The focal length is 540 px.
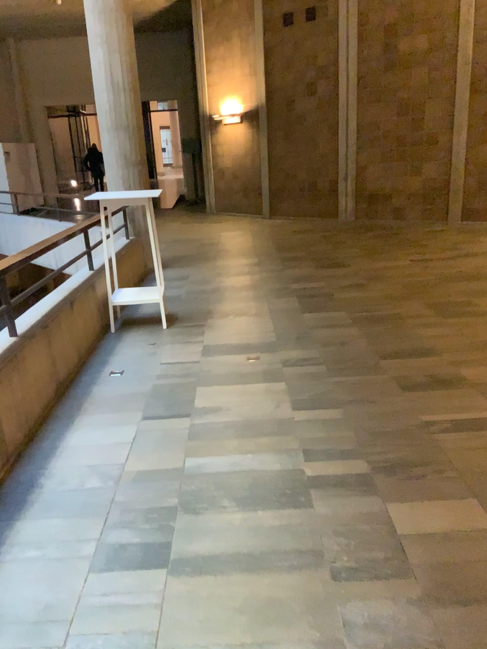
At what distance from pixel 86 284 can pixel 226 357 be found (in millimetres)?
1284

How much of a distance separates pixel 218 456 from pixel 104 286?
7.93 feet

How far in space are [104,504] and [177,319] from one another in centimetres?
268

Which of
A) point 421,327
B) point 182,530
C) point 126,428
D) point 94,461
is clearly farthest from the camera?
point 421,327

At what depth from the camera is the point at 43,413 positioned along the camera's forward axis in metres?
3.29

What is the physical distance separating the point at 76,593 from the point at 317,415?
5.36ft

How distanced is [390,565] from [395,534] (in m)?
0.17

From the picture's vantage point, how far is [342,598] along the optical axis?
1.88 meters

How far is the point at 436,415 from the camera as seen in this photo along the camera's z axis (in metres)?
3.07

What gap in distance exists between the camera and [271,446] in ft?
9.39

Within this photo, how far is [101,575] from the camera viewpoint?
2.04 metres

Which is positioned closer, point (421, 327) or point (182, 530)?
point (182, 530)

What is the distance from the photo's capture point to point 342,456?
8.95ft

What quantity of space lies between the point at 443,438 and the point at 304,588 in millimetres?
1269

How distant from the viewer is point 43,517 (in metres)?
2.38

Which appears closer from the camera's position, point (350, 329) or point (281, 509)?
point (281, 509)

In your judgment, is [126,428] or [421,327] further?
[421,327]

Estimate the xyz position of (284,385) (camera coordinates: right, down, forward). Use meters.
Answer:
(0.27, 0.45, 3.57)

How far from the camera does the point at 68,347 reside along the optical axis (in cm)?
387

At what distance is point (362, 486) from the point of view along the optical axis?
2479 millimetres

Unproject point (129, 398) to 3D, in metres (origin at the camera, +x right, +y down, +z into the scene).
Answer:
(-0.73, 0.52, 3.51)

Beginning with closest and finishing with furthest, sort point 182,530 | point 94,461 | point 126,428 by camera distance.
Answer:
point 182,530, point 94,461, point 126,428

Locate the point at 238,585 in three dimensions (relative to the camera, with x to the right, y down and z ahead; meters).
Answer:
(-0.01, 0.97, 1.95)
